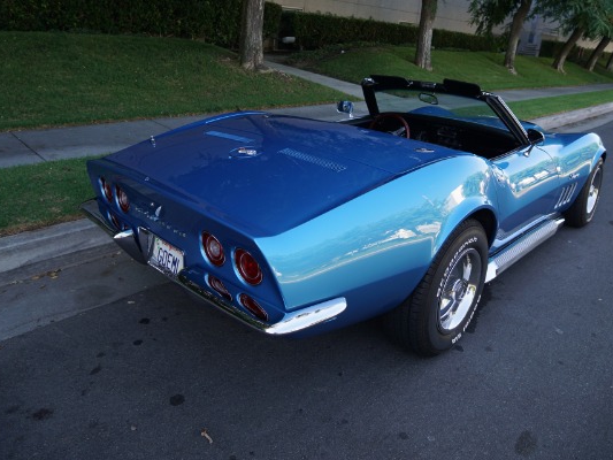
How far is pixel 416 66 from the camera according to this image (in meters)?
14.9

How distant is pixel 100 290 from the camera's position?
334cm

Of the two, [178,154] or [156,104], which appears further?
[156,104]

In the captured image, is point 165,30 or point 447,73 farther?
point 447,73

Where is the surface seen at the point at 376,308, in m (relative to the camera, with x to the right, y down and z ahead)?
(0.32, 0.35, 2.38)

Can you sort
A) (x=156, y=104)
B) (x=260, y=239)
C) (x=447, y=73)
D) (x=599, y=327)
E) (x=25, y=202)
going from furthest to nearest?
(x=447, y=73) > (x=156, y=104) > (x=25, y=202) > (x=599, y=327) > (x=260, y=239)

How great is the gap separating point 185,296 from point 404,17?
22.2 m

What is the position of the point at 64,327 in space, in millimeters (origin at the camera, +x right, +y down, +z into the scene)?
(-1329, 535, 2945)

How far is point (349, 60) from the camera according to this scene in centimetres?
1433

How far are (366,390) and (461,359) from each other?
64cm

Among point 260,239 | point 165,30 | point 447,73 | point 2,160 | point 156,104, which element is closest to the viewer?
point 260,239

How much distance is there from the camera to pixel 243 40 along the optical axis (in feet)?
34.9

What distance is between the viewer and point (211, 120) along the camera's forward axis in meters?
3.53

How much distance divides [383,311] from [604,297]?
6.92ft

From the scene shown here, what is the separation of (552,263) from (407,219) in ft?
7.74

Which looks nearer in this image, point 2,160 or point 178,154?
point 178,154

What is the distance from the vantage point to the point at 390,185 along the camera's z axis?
2.36m

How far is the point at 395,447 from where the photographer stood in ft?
7.33

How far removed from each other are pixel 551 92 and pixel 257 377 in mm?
16535

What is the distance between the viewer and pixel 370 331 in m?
3.05

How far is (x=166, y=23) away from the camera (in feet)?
40.5

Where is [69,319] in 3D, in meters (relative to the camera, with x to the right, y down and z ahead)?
(-1.34, 0.50, 3.03)

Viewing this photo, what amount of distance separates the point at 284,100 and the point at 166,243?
7188mm
